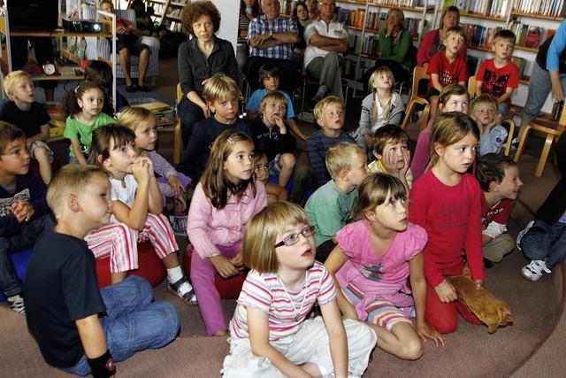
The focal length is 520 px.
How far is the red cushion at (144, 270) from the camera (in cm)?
260.9
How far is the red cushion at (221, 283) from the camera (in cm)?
250.7
